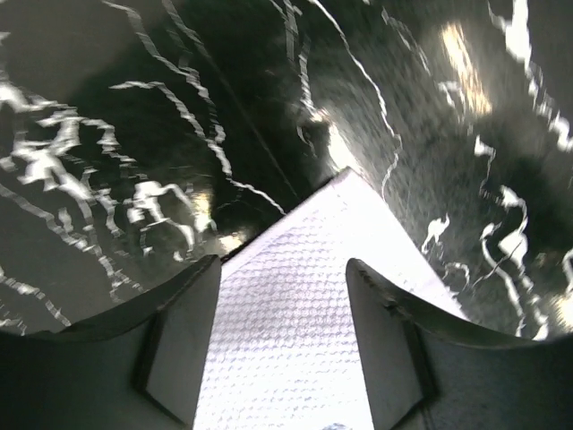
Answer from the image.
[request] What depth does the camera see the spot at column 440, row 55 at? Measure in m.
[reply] About 0.160 m
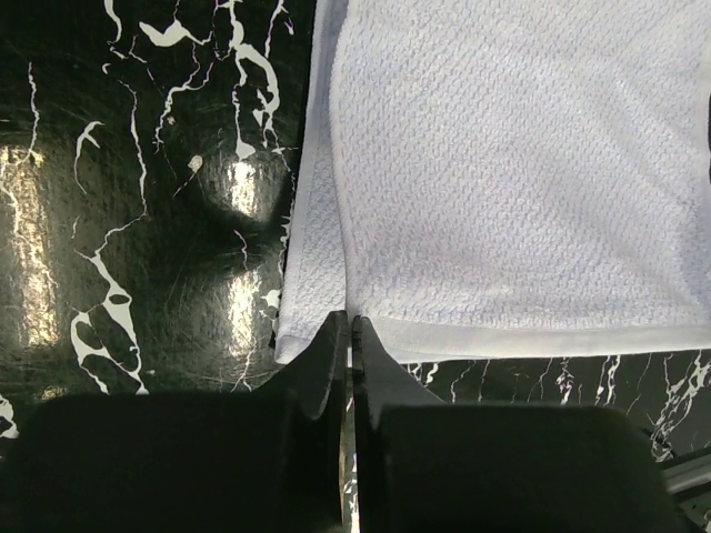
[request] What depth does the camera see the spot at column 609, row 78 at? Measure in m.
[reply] About 0.227 m
